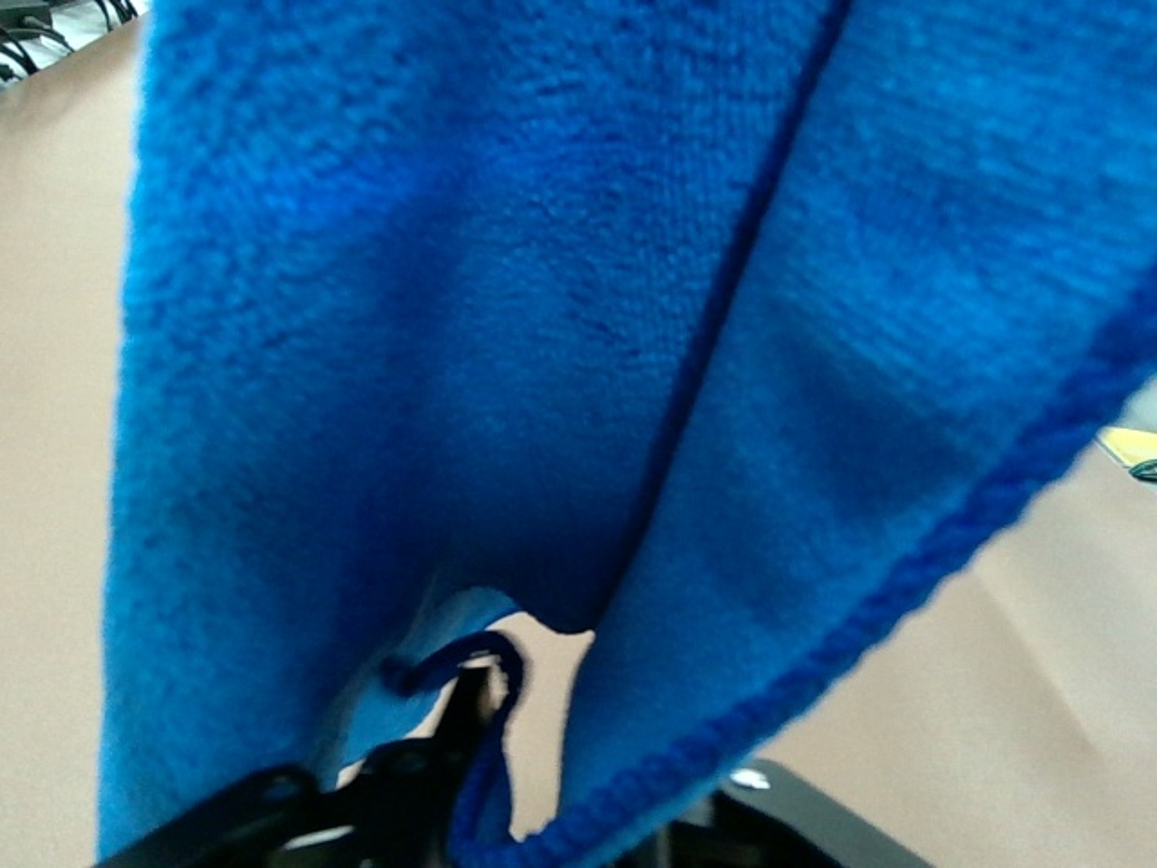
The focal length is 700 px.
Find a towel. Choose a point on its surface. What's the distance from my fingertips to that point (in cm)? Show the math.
Where the fingertips would meet: at (540, 706), depth ~ 16.4 cm
Towel: at (545, 326), depth ~ 10.1 cm
Forward = object depth - fingertip depth = 10.1 - 16.4 = -6.3 cm
Right of the fingertips ~ 0.5 cm
Down from the fingertips ~ -7.9 cm
Distance = sqrt(forward**2 + right**2 + down**2) = sqrt((-6.3)**2 + 0.5**2 + (-7.9)**2) = 10.1 cm
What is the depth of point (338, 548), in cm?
10.3
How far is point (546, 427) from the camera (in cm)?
10.8
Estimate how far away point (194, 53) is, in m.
0.068
